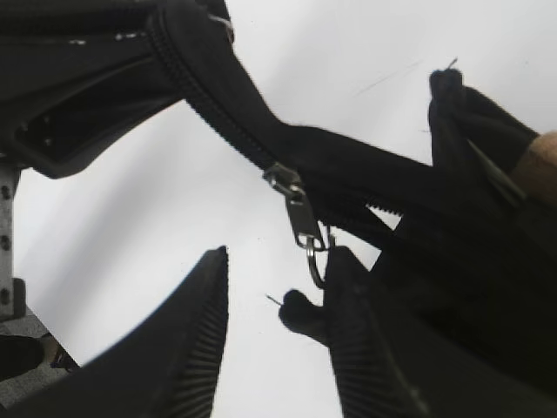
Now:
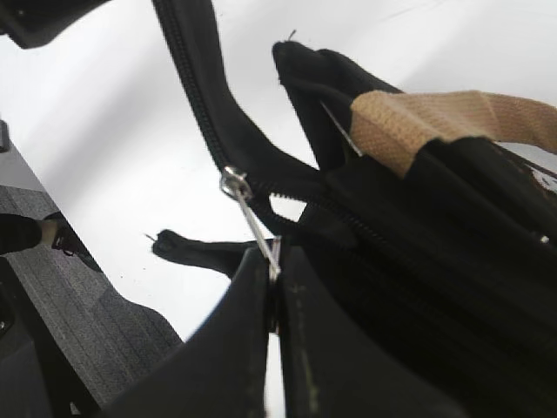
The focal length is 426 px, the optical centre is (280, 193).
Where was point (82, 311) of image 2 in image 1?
out of view
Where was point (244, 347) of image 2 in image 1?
on the gripper
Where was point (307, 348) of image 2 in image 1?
on the gripper
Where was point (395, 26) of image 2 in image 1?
[373, 88]
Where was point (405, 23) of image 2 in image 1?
[382, 84]
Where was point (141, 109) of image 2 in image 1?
[126, 211]
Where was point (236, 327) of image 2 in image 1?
on the gripper
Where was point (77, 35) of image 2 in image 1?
hidden
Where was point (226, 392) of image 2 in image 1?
on the gripper
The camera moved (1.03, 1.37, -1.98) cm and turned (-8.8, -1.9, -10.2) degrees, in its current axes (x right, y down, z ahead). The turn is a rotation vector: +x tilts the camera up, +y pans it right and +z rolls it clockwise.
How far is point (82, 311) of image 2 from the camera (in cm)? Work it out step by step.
Match in image 1: out of view, so can't triangulate
Estimated depth: about 139.8 cm
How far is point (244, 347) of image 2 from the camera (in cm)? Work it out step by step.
Match in image 1: it moves with the camera, so can't triangulate
Estimated depth: about 7.2 cm
